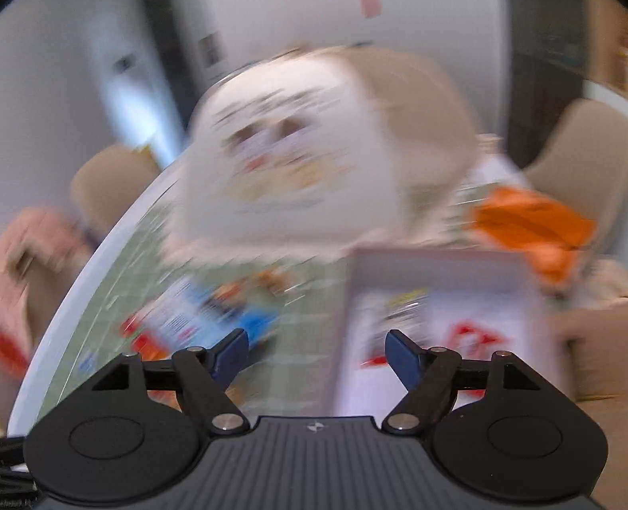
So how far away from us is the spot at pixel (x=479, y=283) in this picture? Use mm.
Depth: 284 mm.

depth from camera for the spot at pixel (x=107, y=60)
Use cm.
Somewhere near 176.2 cm.

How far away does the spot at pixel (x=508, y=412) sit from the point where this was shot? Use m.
Looks like 0.050 m.

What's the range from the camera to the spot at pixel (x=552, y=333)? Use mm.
Maybe 180 mm.

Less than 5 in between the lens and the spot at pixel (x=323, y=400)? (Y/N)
N

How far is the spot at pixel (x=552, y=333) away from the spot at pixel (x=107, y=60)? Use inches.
Around 125.8 in.

